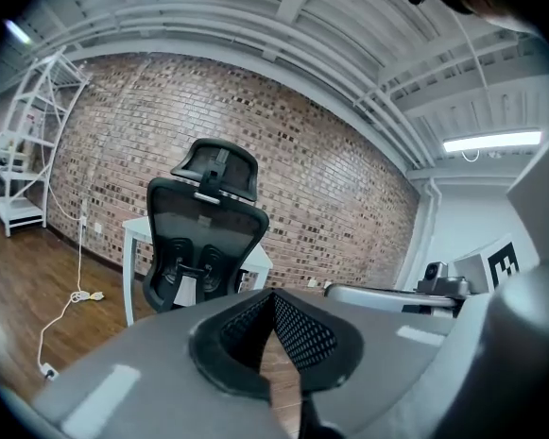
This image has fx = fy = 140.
Say the depth of the chair seen at <203, 235>.
Answer:
~0.56 m.
Say the depth of pixel <226, 127>.
Answer:
~1.10 m.
Say the depth of pixel <288, 205>.
Answer:
~1.35 m.
Say the depth of pixel <323, 143>.
Answer:
~1.38 m.
